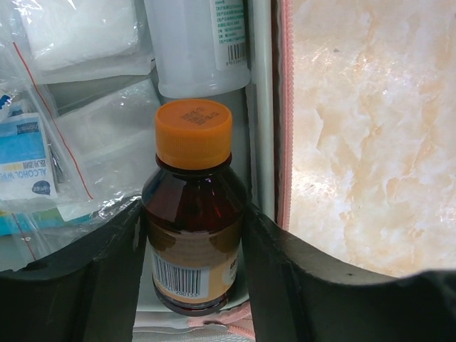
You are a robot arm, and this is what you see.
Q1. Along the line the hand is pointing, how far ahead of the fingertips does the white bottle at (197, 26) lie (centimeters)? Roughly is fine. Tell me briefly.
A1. Around 5 centimeters to go.

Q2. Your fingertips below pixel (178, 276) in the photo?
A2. No.

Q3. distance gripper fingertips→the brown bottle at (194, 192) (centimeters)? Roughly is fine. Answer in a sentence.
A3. It measures 4 centimeters.

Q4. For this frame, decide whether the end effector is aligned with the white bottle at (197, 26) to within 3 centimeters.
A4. No.

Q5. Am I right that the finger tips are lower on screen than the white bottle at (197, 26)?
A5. Yes.

